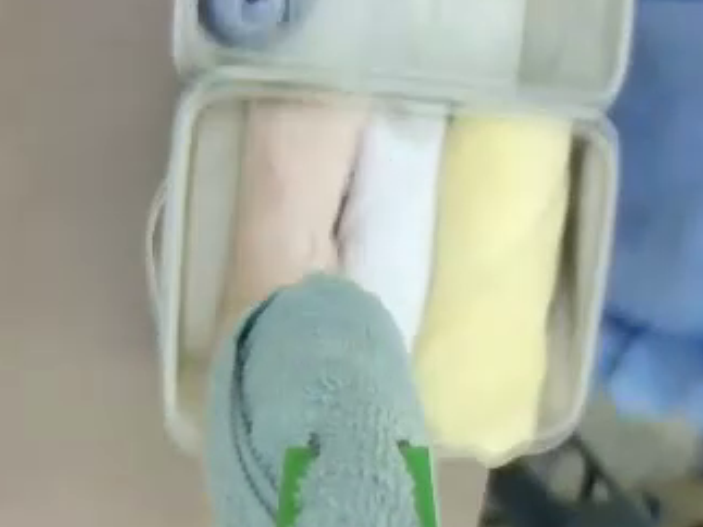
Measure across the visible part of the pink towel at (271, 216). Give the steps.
Physical size ≈ 6.8 cm
Edge pixels: (236, 211), (336, 225)
Size in the image = √((336 − 236)² + (225 − 211)²) = 101 px
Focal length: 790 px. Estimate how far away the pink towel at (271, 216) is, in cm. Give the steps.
Distance from the camera = focal length × physical size / size in the image = 790 × 6.8 / 101 = 53.2 cm
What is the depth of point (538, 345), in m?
0.51
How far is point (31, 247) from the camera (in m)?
0.56
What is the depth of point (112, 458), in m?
0.61
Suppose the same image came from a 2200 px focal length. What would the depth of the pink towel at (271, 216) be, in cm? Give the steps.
Distance from the camera = focal length × physical size / size in the image = 2200 × 6.8 / 101 = 148.1 cm
